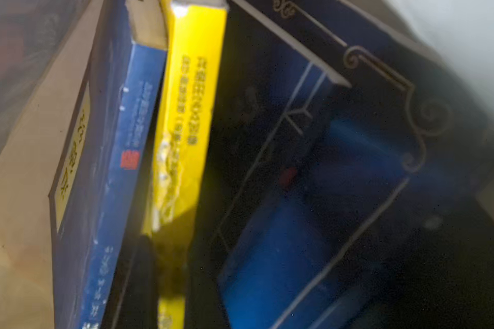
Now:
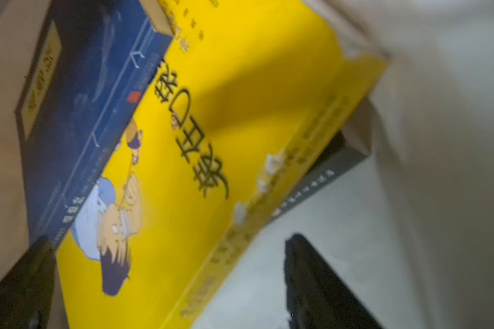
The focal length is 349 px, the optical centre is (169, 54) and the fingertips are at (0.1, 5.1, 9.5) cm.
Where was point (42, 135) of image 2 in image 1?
[70, 226]
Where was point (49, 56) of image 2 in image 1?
[82, 123]
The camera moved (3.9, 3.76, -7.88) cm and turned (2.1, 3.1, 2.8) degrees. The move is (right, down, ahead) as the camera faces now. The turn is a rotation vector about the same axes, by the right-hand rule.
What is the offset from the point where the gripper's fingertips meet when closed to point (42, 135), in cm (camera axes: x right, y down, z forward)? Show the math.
Match in image 1: (70, 226)
Lens distortion: small
With the camera's turn undone = (70, 226) rotated by (-2.1, -3.1, -2.8) degrees = (56, 251)
Disparity in y = 251 - 135 = 116 px
Pixels from centre = 251 - 54 = 197 px
Depth = (focal length × move down - pixels from centre × move ahead) / disparity = (349 × 3.76 - 197 × (-7.88)) / 116 = (1312.24 - (-1552.36)) / 116 = 2864.6 / 116 = 24.7 cm
Right of the camera ≈ -9.1 cm
Down from the camera ≈ 5.3 cm
Offset = (right, down, depth) - fingertips = (-9.1, 5.3, 24.7) - (0.1, 5.1, 9.5) = (-9.2, 0.2, 15.2) cm
Between the fingers? no
